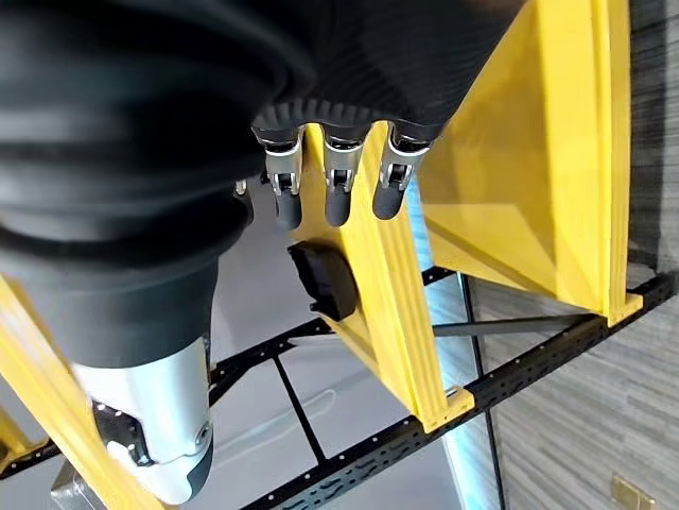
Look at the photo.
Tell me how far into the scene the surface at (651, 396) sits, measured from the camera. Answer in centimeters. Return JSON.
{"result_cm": 67.7}
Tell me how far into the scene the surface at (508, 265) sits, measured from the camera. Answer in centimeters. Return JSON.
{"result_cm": 66.1}
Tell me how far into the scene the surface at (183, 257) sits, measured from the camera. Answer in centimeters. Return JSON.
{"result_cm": 5.8}
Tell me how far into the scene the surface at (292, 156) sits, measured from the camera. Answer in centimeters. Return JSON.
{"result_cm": 13.8}
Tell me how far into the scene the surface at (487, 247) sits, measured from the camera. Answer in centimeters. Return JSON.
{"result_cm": 69.7}
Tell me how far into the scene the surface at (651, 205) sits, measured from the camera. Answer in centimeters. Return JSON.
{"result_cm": 55.5}
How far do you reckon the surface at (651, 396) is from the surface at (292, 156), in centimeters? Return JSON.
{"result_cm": 92.0}
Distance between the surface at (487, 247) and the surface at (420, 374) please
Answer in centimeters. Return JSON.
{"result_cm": 40.3}
